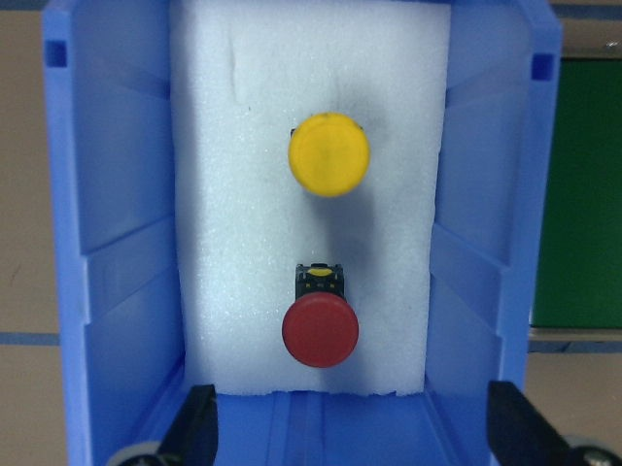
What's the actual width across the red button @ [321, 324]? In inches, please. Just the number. 1.5
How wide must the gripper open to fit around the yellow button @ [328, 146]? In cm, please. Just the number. 3.8
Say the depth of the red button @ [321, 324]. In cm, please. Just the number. 22.6
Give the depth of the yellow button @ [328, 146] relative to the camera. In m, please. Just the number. 0.209
